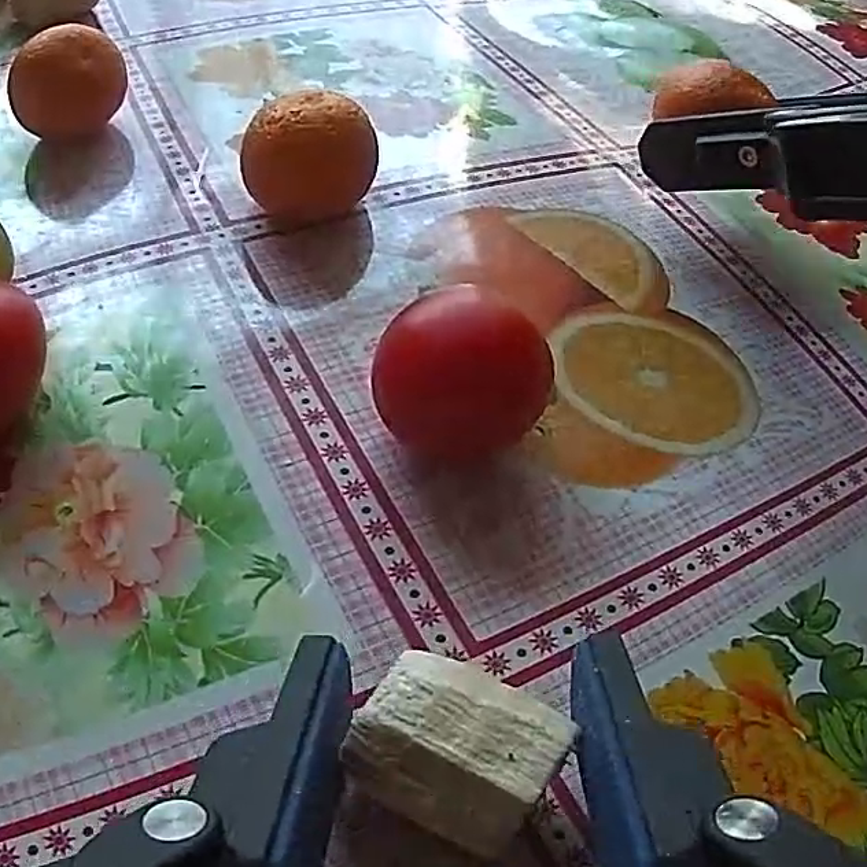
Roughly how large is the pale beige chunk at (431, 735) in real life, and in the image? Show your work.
Physical size ≈ 2.5 cm
Opposite edges: (368, 700), (538, 796)
Apparent size = sqrt((538 - 368)^2 + (796 - 700)^2) = 195 px
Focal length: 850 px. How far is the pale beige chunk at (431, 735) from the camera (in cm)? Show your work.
Depth = focal length * physical size / apparent size = 850 * 2.5 / 195 = 10.9 cm
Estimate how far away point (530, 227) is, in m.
0.215
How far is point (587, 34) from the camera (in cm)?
29.8
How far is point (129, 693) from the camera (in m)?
0.123
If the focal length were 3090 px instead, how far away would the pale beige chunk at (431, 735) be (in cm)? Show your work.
Depth = focal length * physical size / apparent size = 3090 * 2.5 / 195 = 39.6 cm
